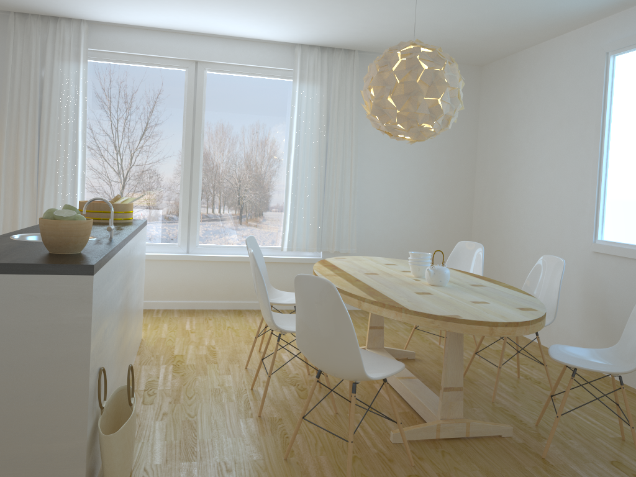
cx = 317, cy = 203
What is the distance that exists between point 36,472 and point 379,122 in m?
2.49

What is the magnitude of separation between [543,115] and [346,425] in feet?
11.1

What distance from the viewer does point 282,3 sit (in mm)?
4312

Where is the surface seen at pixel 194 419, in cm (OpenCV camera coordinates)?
(-66, 116, 294)

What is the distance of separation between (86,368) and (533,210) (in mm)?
4161

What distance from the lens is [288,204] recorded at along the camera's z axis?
559 centimetres

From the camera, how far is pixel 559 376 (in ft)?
9.80

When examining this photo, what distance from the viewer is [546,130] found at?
193 inches

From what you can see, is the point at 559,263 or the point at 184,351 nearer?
the point at 559,263

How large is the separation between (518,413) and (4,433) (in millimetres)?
2676

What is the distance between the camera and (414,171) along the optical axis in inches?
234

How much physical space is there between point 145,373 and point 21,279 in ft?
6.04

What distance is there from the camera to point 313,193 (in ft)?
18.3

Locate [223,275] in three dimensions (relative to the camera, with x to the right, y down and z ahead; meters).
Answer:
(-0.95, 0.72, 5.52)

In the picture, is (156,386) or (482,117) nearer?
(156,386)

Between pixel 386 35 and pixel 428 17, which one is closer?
pixel 428 17

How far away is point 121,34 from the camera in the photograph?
17.1 ft

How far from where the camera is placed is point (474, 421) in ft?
9.52

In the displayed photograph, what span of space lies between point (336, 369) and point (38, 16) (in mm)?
4437

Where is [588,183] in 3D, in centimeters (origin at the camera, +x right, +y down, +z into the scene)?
(214, -16, 435)

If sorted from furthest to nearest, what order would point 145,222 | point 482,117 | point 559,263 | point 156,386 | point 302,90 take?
point 482,117, point 302,90, point 145,222, point 559,263, point 156,386

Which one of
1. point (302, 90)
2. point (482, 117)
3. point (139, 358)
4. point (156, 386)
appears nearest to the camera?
point (156, 386)

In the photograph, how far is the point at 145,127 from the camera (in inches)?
212
